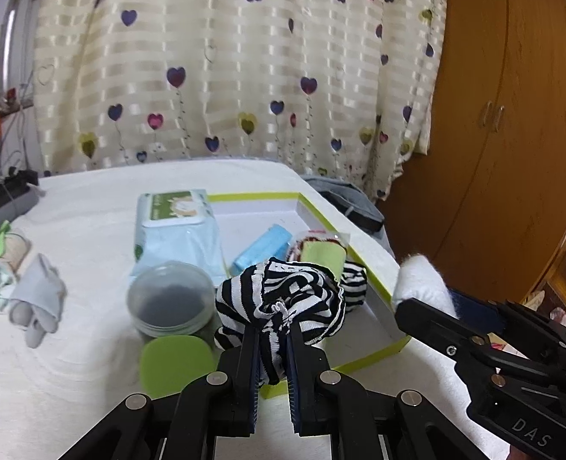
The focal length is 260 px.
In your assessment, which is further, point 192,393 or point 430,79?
point 430,79

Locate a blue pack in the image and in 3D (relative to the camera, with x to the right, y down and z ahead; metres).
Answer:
[266, 249], at (-0.017, 0.020, 0.275)

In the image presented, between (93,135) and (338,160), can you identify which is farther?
(338,160)

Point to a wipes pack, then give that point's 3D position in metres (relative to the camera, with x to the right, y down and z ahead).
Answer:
(174, 228), at (-0.101, -0.003, 0.232)

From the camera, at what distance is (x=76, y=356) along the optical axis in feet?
0.522

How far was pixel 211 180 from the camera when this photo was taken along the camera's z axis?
487 millimetres

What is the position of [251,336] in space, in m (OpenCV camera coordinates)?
(-0.012, 0.042, 0.098)

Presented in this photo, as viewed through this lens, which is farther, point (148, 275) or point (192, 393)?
point (148, 275)

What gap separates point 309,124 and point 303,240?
0.746m

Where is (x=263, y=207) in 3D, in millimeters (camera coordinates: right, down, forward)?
(-30, -35, 403)

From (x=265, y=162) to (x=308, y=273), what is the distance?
1.706 ft

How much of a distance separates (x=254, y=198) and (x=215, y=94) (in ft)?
1.423

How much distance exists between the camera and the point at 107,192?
0.400 metres

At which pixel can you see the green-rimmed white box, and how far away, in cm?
(373, 357), 19.8 cm

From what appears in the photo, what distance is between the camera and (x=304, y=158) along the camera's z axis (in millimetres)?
956

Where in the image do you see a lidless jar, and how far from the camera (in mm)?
[172,303], 173 mm

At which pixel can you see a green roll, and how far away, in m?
[324, 255], 0.245 m

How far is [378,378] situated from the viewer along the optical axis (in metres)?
0.203

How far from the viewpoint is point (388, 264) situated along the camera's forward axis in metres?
0.354

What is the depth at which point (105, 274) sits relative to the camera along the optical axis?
0.248 m

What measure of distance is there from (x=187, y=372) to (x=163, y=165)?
0.491 m

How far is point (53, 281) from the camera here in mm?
184

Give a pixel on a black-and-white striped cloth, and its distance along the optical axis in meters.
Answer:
(287, 297), 0.118 meters
